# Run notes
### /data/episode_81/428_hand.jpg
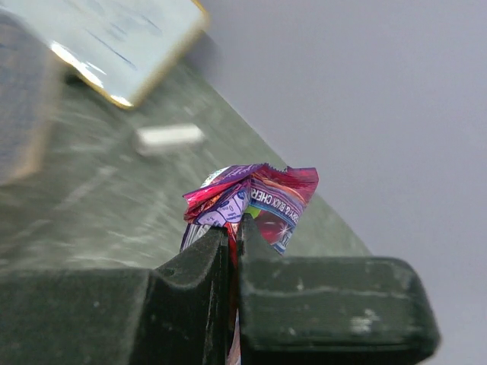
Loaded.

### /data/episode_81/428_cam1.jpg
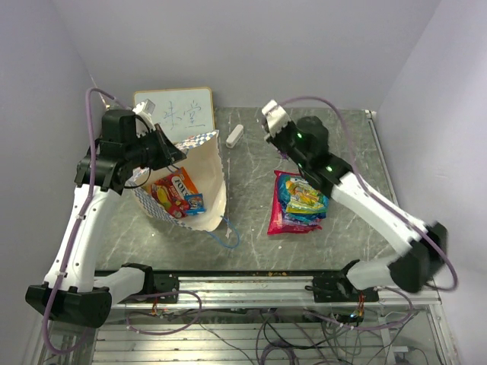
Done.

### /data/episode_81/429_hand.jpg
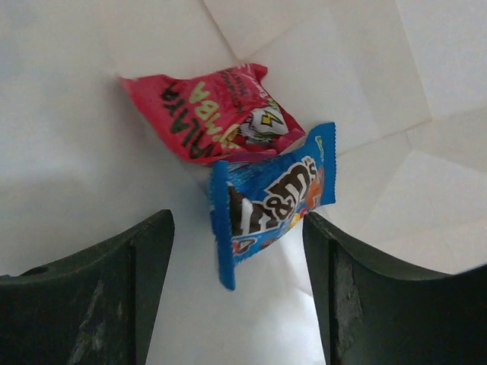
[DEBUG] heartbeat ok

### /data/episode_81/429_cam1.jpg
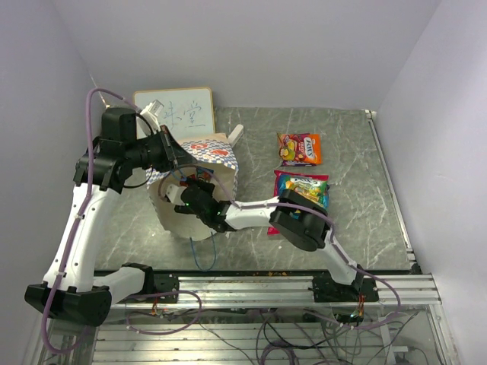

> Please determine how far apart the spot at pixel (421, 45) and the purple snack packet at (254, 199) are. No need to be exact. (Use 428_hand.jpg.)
approx 0.37 m
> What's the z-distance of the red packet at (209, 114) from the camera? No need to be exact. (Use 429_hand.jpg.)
Its depth is about 0.16 m.
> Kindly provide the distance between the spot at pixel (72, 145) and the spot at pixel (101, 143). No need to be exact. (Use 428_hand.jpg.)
About 0.04 m.
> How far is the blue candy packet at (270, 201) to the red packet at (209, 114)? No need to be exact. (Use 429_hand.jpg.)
It comes to 0.06 m.
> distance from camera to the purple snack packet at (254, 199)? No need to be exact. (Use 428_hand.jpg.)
It's about 0.15 m away.
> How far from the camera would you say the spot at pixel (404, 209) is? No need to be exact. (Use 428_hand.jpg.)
0.56 m from the camera.
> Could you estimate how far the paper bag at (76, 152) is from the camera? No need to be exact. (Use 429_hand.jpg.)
About 0.13 m from the camera.
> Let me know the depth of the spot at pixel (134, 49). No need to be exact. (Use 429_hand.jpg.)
0.15 m or so.
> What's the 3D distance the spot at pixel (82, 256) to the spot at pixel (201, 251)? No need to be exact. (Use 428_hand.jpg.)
About 0.35 m.
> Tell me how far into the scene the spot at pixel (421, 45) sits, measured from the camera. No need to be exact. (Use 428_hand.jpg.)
The camera is 0.39 m from the spot at pixel (421, 45).
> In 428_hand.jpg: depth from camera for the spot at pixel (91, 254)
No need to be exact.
Somewhere near 0.38 m.
